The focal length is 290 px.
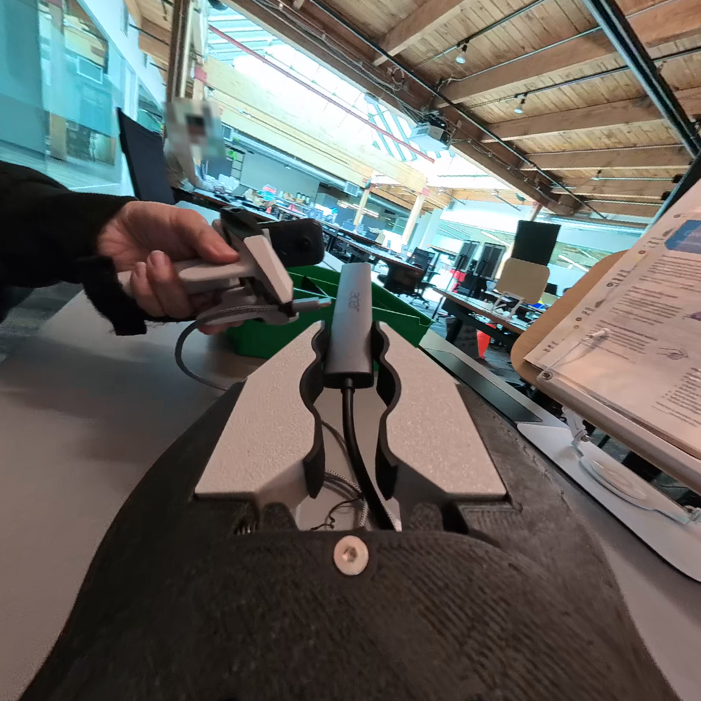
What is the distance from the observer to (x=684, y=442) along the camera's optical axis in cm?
27.6

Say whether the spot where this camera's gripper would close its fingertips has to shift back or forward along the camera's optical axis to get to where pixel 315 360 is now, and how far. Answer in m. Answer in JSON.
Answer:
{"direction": "back", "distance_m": 0.049}

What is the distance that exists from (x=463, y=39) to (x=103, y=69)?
206.23 inches

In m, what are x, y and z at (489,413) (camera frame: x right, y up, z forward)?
(0.039, -0.018, 0.083)

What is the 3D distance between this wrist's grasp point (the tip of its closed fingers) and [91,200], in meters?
0.232

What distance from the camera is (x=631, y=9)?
8.676ft

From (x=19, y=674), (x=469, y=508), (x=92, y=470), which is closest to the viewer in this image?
(x=469, y=508)

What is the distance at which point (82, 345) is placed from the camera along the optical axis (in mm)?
282

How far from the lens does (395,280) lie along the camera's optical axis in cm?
395.3

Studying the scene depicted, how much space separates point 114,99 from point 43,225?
6992 millimetres

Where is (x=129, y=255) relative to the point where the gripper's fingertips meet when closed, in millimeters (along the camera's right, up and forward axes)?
(-170, 59, 74)

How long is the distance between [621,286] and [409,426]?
469 millimetres

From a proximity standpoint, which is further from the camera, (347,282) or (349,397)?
(347,282)

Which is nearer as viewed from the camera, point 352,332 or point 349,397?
point 349,397

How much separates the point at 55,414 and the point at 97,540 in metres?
0.110

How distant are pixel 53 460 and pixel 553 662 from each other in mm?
253

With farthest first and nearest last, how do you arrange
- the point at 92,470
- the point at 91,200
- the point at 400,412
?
1. the point at 91,200
2. the point at 92,470
3. the point at 400,412

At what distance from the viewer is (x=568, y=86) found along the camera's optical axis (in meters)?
3.839

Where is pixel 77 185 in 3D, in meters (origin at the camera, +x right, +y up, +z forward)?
(-3.840, 2.320, 4.138)

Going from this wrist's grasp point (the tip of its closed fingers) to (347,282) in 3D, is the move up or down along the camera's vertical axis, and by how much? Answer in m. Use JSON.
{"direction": "up", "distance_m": 0.027}

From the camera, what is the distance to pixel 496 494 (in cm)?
6.3

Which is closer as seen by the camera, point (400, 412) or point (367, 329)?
point (400, 412)

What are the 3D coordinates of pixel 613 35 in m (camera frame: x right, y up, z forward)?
(2.185, 2.622, 2.446)

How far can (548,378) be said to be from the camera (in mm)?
366

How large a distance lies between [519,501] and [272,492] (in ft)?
0.173

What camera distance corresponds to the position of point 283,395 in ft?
0.288

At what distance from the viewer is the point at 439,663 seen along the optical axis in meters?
0.039
